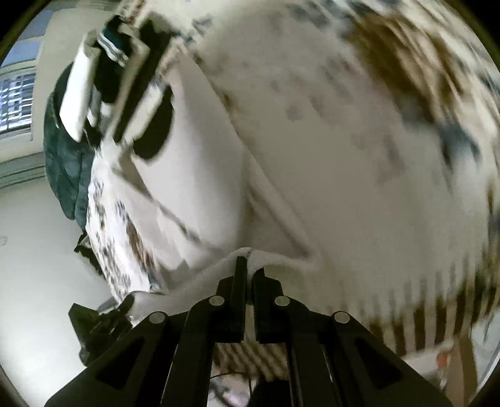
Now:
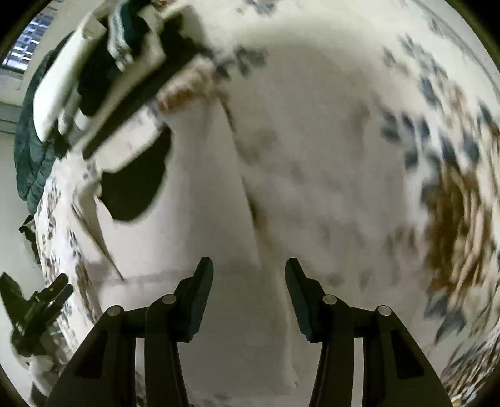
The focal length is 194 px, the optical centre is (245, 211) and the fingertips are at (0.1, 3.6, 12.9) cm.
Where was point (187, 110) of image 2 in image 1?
[175, 68]
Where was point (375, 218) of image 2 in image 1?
[307, 64]
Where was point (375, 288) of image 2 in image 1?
[333, 110]
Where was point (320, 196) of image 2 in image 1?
[263, 69]
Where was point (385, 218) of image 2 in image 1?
[314, 60]
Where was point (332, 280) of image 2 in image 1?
[288, 111]
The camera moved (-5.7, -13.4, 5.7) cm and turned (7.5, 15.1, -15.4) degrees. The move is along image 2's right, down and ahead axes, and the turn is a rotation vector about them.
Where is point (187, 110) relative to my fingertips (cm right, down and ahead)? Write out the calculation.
Match in image 1: (175, 68)
Lens distortion: too large to triangulate
Estimated depth ≈ 21.9 cm
Right of the camera ≈ -7.5 cm
Down from the camera ≈ -13.0 cm
From the fingertips = (right, down, depth) - fingertips = (-7.5, -13.0, 21.9) - (0.1, 3.6, 12.9) = (-7.6, -16.6, 9.0) cm
Between the fingers? no
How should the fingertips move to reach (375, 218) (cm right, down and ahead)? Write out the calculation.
Match in image 1: (307, 64)
Lens distortion: too large to triangulate
Estimated depth ≈ 14.6 cm
Right of the camera ≈ 11.8 cm
Down from the camera ≈ 0.7 cm
From the fingertips = (right, down, depth) - fingertips = (11.8, 0.7, 14.6) - (0.1, 3.6, 12.9) = (11.7, -2.9, 1.7) cm
Between the fingers? no
